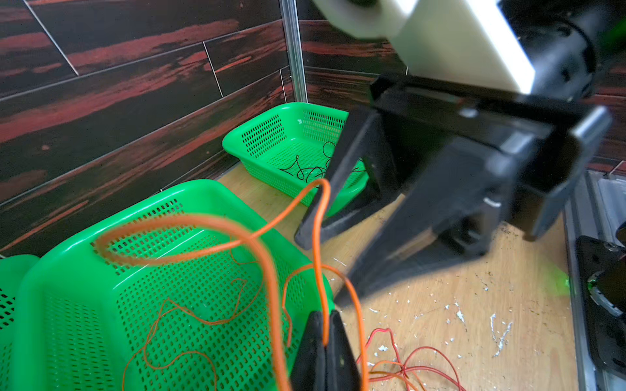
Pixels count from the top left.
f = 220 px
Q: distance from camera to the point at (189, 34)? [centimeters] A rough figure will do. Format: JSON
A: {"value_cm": 44}
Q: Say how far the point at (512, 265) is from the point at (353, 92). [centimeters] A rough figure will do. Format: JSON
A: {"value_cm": 54}
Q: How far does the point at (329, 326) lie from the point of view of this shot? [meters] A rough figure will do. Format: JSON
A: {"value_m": 0.08}
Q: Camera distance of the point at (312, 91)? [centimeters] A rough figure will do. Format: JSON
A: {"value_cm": 72}
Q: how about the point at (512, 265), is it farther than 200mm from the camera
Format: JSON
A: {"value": true}
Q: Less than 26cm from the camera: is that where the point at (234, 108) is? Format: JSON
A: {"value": false}
